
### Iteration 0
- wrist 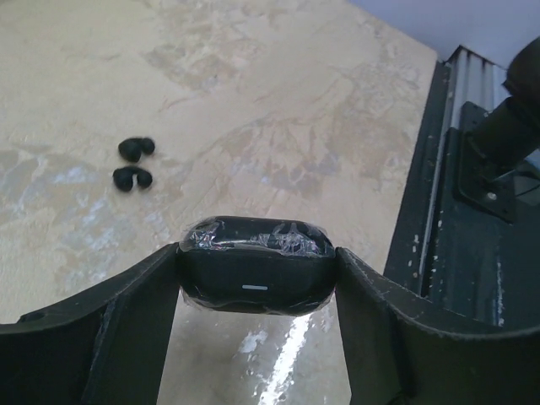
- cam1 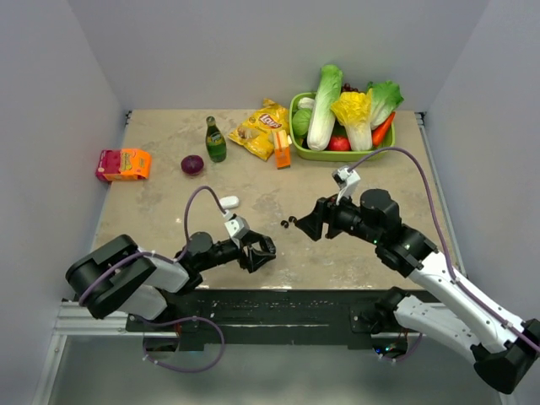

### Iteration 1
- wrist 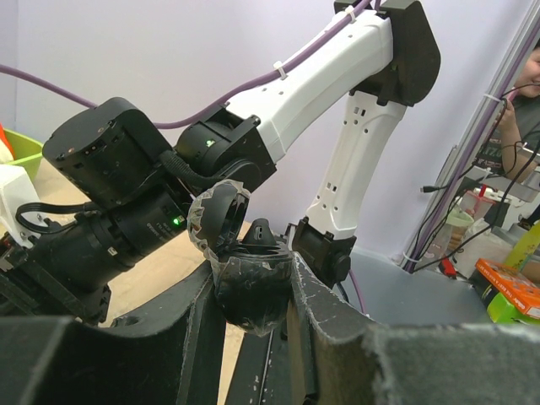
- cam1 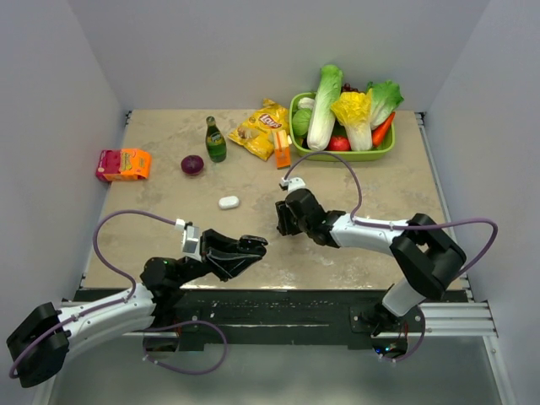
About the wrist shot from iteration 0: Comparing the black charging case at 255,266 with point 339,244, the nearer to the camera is the black charging case at 255,266.
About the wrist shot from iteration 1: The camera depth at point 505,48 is 633 millimetres.
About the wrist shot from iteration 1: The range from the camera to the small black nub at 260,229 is 129 millimetres.
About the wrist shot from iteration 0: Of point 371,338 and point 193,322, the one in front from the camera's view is point 371,338.
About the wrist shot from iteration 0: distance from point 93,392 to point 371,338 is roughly 74 millimetres
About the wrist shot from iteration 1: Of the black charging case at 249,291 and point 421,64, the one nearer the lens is the black charging case at 249,291.
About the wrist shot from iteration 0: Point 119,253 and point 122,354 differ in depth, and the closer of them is point 122,354.
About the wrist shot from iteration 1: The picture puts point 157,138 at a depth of 239 millimetres.
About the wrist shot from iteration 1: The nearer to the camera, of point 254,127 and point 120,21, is point 254,127.
